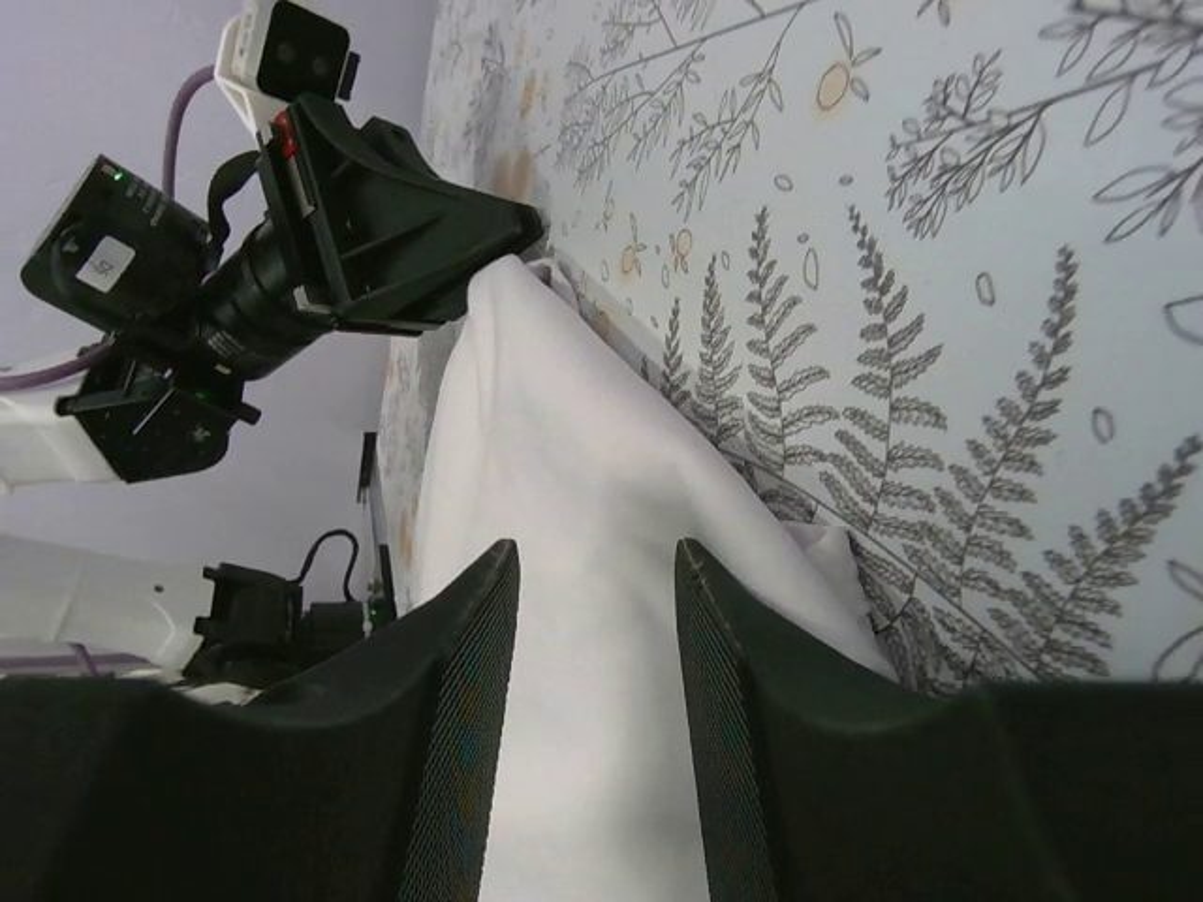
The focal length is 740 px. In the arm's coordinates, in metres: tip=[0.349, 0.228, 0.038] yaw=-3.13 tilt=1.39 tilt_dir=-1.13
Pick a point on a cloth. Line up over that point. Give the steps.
Cloth: pixel (557, 455)
Spot straight below the gripper: (714, 559)
Error right in the image ≈ -0.047 m
Error up in the image ≈ 0.032 m
Image right, in the arm's axes = (cos(yaw), sin(yaw)) = (cos(-3.13), sin(-3.13)) = (-1.000, -0.012)
Image up, in the arm's axes = (-sin(yaw), cos(yaw)) = (0.012, -1.000)
Move = error right · image right + error up · image up = -0.047 · (-1.000, -0.012) + 0.032 · (0.012, -1.000) = (0.047, -0.031) m
Goal = tip + move = (0.349, 0.228) + (0.047, -0.031) = (0.396, 0.197) m
Length of the move = √(0.047² + (-0.031)²) = 0.056 m
Lined up already (within 0.02 m)? 0.056 ≥ 0.02, so no
